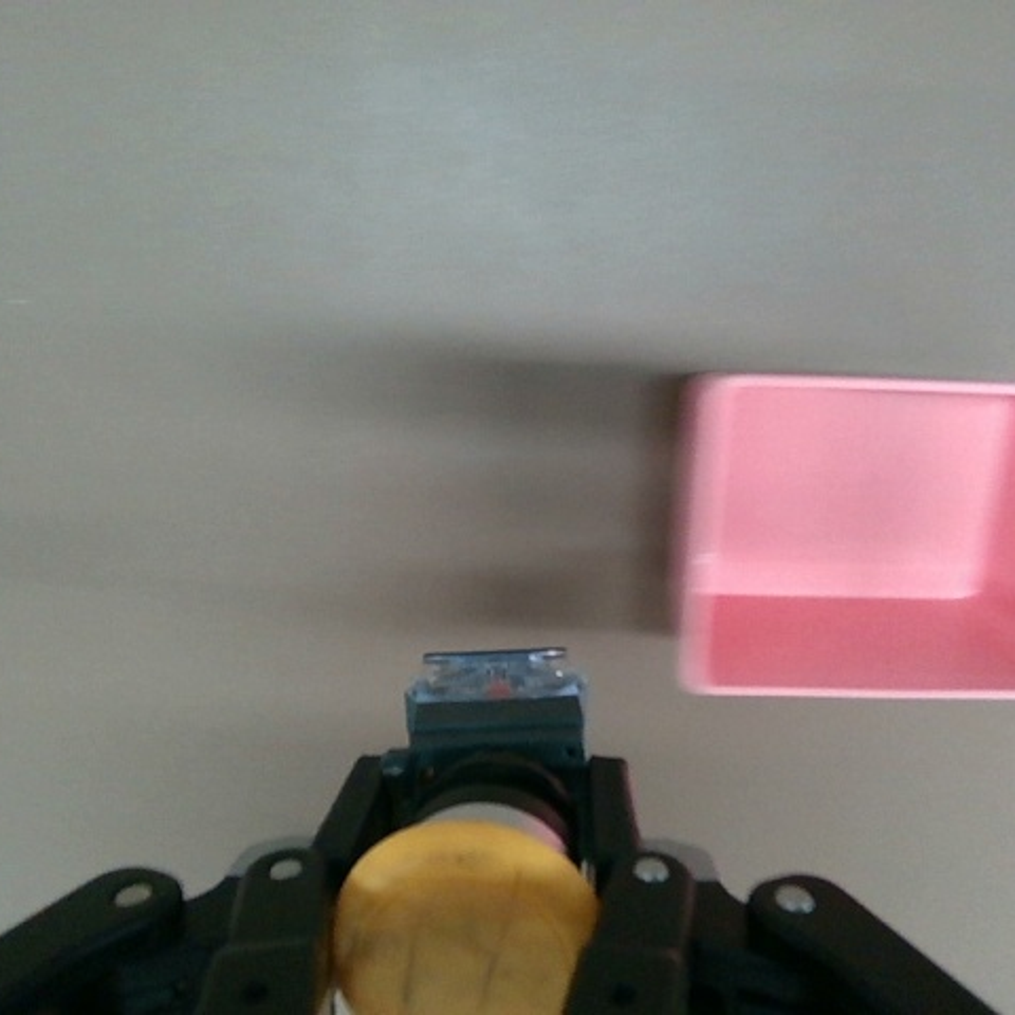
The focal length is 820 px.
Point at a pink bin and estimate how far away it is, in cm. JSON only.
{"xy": [893, 538], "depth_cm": 33.9}
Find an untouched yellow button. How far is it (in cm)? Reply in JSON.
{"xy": [466, 918], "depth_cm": 10.9}
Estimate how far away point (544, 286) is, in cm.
30.6
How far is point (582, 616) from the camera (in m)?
0.34
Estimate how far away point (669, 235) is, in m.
0.30
